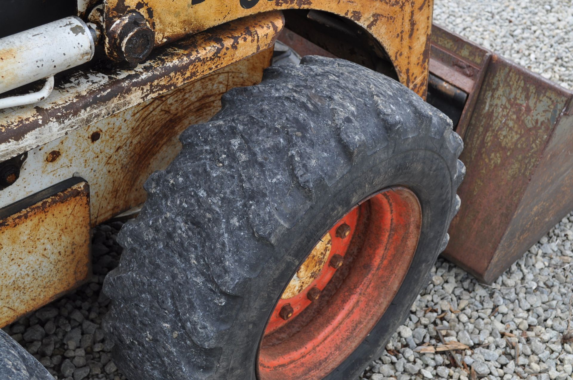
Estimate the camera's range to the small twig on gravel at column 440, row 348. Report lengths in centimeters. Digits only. 188.0
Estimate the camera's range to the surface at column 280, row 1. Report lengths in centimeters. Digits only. 137.0
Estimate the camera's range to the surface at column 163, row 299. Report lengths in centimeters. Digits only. 130.6
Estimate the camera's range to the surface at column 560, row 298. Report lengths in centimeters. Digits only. 203.3
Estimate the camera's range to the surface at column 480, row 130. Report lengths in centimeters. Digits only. 188.1
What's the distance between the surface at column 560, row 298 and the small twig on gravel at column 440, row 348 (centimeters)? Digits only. 33.4
